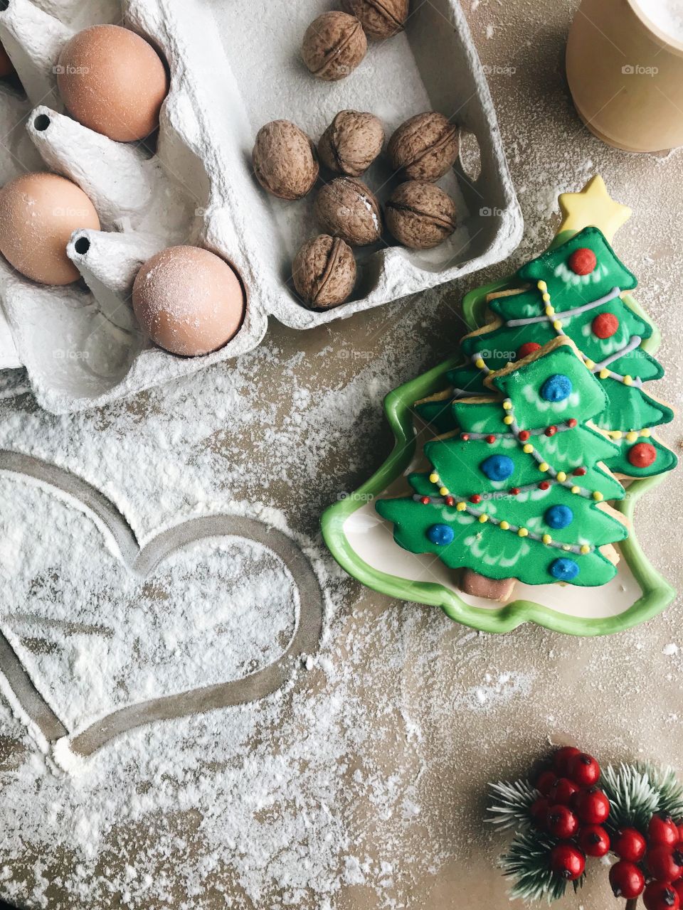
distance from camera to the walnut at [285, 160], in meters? Roughly 0.380 m
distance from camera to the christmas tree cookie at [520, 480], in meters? Roughly 0.370 m
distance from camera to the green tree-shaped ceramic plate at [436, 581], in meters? Roughly 0.399 m
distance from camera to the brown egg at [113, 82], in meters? Roughly 0.357 m
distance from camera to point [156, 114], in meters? Roughly 0.375 m
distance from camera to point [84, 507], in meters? Roughly 0.421 m
